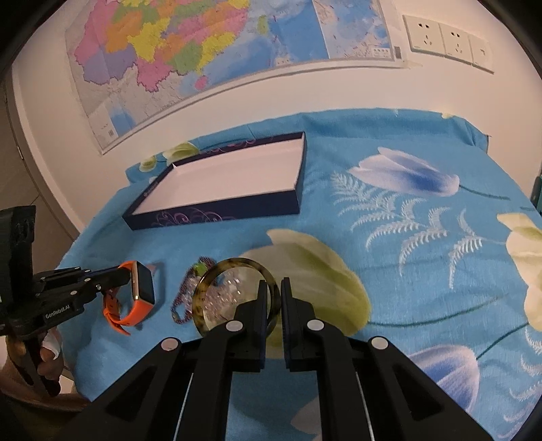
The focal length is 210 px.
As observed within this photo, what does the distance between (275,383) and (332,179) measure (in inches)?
9.10

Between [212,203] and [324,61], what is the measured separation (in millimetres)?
348

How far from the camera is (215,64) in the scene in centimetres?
32.0

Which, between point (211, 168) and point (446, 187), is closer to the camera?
point (446, 187)

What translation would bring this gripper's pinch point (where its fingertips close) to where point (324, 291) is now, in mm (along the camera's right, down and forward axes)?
(38, 5, 18)

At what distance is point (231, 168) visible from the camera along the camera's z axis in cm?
35.2

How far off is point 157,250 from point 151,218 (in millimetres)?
59

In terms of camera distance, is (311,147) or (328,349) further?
(311,147)

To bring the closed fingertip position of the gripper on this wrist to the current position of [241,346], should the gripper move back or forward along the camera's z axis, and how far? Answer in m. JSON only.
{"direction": "back", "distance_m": 0.064}

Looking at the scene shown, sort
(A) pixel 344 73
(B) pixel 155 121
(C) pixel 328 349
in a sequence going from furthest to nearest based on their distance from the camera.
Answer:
1. (B) pixel 155 121
2. (A) pixel 344 73
3. (C) pixel 328 349

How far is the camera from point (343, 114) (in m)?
0.348

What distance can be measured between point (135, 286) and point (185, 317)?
54mm

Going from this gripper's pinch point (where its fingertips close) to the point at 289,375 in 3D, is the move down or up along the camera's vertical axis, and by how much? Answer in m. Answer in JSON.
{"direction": "down", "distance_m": 0.053}

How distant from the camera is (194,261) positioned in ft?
0.690

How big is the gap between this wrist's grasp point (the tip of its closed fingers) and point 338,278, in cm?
5.4

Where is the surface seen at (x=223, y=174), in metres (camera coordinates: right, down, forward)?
(-0.084, -0.105, 0.344)

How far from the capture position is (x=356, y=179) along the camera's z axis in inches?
9.39

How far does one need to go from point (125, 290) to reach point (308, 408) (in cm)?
23.8

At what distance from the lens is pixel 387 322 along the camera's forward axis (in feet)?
0.380

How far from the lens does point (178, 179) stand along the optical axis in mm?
395

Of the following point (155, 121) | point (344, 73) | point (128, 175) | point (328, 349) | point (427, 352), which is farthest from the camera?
point (128, 175)

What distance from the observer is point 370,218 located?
18.8 centimetres

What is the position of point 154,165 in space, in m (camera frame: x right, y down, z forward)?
(-0.342, -0.202, 0.512)

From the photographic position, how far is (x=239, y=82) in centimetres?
35.0

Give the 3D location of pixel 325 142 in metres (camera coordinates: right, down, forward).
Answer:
(0.093, -0.161, 0.331)

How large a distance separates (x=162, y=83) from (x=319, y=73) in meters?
0.368

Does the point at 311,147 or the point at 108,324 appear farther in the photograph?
the point at 311,147
